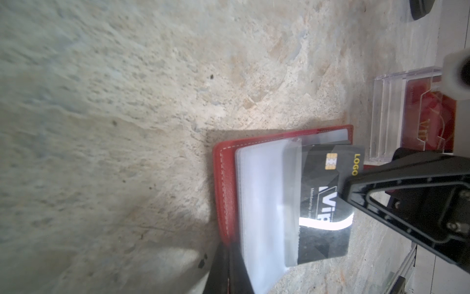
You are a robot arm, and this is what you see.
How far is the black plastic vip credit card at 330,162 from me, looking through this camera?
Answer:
122 millimetres
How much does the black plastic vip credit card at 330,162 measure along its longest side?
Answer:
89 millimetres
